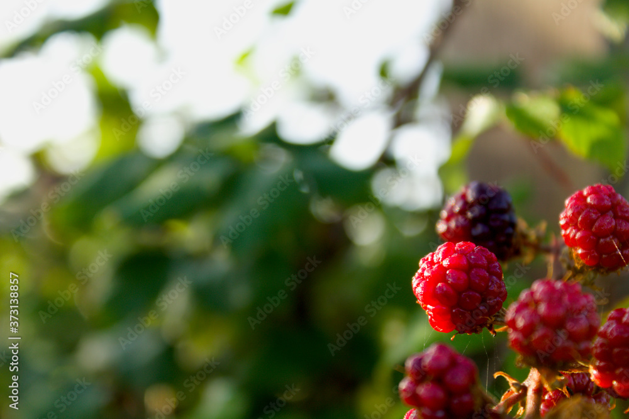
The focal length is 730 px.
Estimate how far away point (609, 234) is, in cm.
12.3
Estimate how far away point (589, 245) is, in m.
0.124
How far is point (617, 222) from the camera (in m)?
0.125
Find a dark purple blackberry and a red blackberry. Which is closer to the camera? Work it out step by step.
Dark purple blackberry: at (480, 219), depth ≈ 14.0 cm
Red blackberry: at (459, 287), depth ≈ 11.8 cm
Comparison: 11.8 < 14.0
Closer: red blackberry
